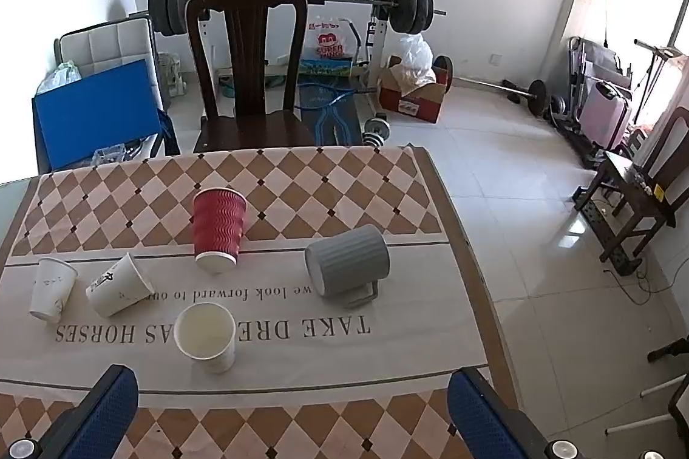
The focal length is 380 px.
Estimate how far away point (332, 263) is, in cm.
50.6
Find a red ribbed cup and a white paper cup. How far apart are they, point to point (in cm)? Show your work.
Red ribbed cup: at (218, 209), depth ≈ 55.7 cm
White paper cup: at (204, 330), depth ≈ 45.6 cm
Difference across the image ≈ 16.5 cm
Depth difference = 55.7 - 45.6 = 10.1 cm
Straight-line distance = √(difference across the image² + depth difference²) = √(16.5² + 10.1²) = 19.3 cm
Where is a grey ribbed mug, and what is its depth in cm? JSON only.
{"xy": [346, 261], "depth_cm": 50.9}
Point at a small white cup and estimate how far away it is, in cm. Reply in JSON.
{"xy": [56, 275], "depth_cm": 50.8}
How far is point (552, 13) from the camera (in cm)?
180.2
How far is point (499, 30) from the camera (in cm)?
201.1
